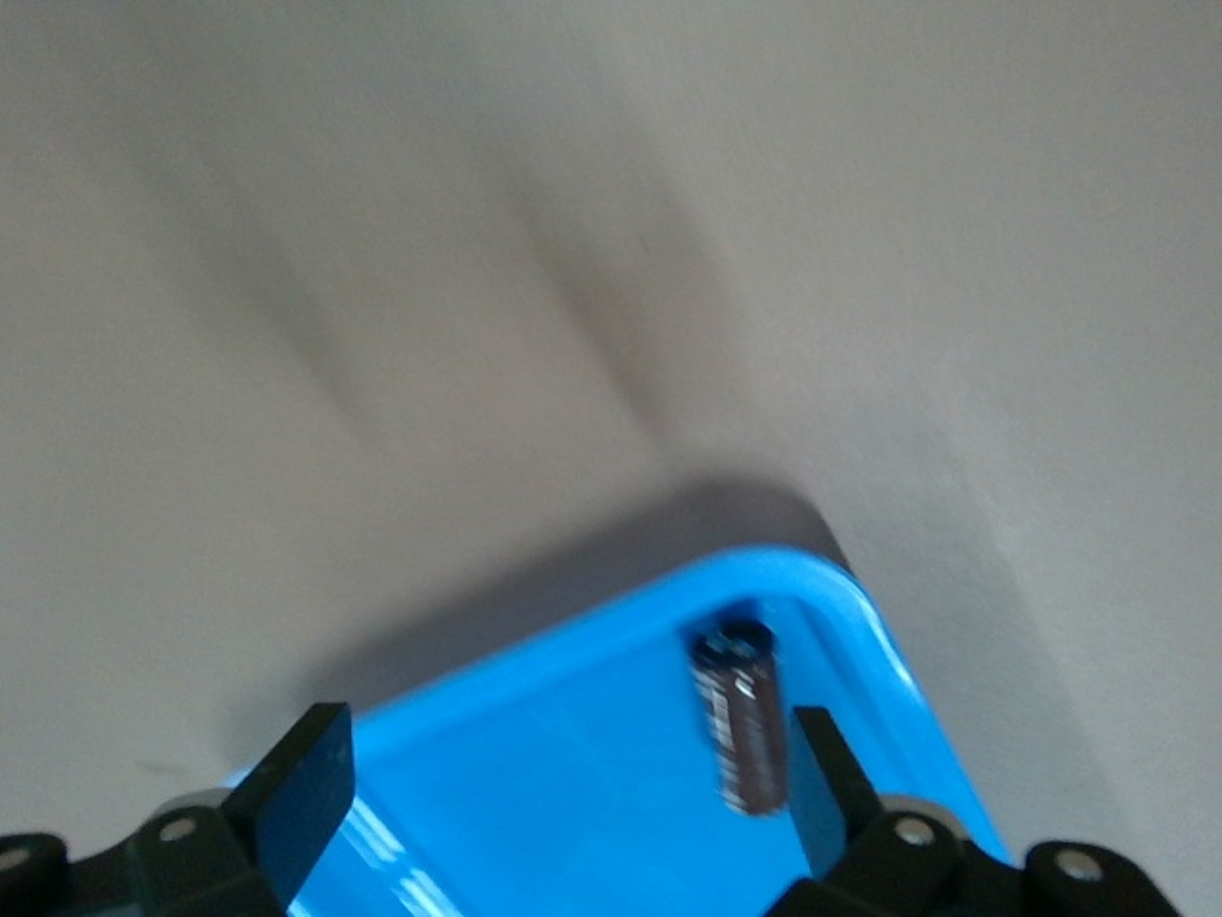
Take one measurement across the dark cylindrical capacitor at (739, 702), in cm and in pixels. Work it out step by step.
Physical size: about 7.1 cm
Edge pixels: (727, 614), (755, 817)
Size in pixels = sqrt((755 - 727)^2 + (817 - 614)^2) = 205 px
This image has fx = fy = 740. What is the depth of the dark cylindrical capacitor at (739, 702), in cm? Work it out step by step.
Distance from the camera = focal length * physical size / size in pixels = 740 * 7.1 / 205 = 25.6 cm
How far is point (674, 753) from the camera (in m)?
0.280
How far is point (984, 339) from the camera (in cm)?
21.7
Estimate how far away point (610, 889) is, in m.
0.309
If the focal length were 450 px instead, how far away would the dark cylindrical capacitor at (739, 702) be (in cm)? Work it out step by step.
Distance from the camera = focal length * physical size / size in pixels = 450 * 7.1 / 205 = 15.6 cm
